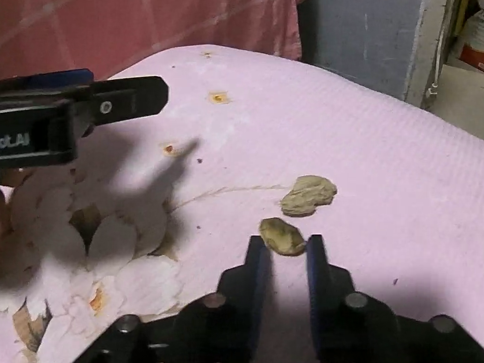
**Question:** With the camera held level facing south, which way from centre lies the pink flowered cloth at column 429, row 205, west or east? Format: JSON
**Answer:** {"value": "west"}

**Question:** Should the camera swing right or left to carry the pink flowered cloth at column 429, row 205 away from the centre of the view? Format: JSON
**Answer:** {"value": "left"}

